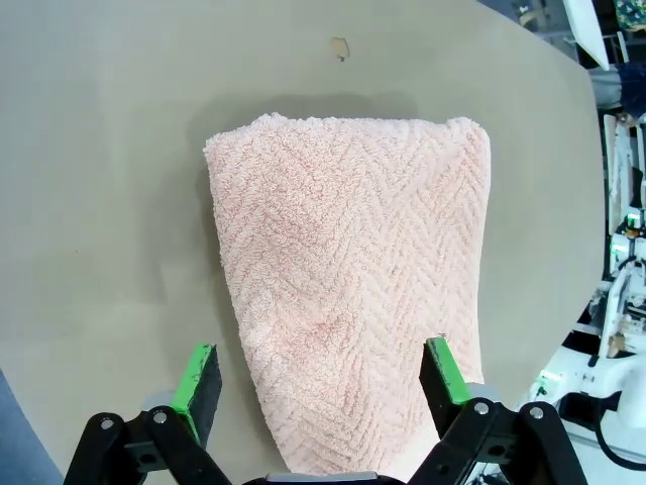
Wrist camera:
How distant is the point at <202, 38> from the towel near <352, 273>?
approximately 15.8 centimeters
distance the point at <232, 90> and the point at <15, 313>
approximately 17.1 centimeters
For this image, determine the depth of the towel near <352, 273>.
approximately 19.0 centimeters
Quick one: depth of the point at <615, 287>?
approximately 154.7 centimeters
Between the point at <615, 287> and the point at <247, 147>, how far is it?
approximately 216.6 centimeters
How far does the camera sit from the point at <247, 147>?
approximately 17.0 centimeters
